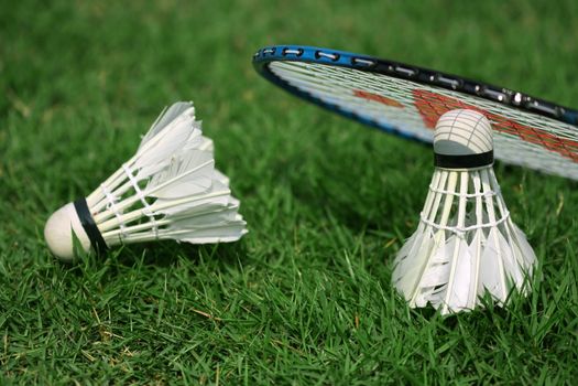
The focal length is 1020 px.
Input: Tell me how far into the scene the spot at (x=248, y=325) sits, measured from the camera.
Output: 46.1 cm
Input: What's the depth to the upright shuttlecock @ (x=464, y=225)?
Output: 44.2 cm
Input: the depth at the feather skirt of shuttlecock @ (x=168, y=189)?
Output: 46.5 cm
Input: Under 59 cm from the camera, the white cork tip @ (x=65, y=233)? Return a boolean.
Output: True
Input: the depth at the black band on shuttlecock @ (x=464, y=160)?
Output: 42.7 cm
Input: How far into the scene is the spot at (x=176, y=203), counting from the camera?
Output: 46.5 cm
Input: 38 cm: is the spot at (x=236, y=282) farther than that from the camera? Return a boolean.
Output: True
